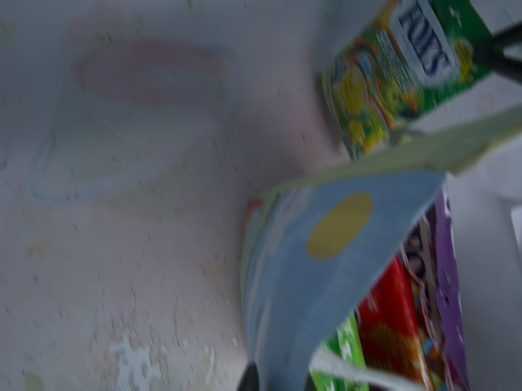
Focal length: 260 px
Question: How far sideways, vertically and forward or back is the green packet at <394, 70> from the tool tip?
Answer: 0.119 m to the right / 0.095 m up / 0.229 m forward

